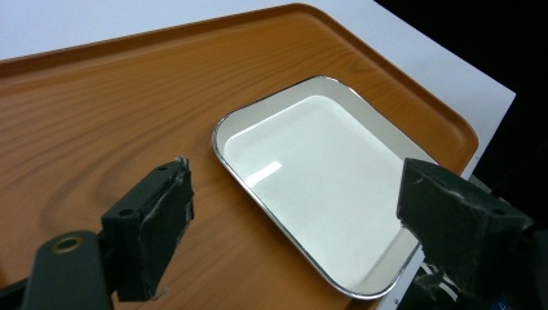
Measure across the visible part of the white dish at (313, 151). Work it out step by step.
Physical span: about 15.9 cm
Edge pixels: (267, 96), (412, 255)
Span in pixels = sqrt((412 - 267)^2 + (255 - 96)^2) = 215 px
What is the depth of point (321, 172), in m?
0.22
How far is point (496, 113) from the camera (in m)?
0.36
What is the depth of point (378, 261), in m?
0.19
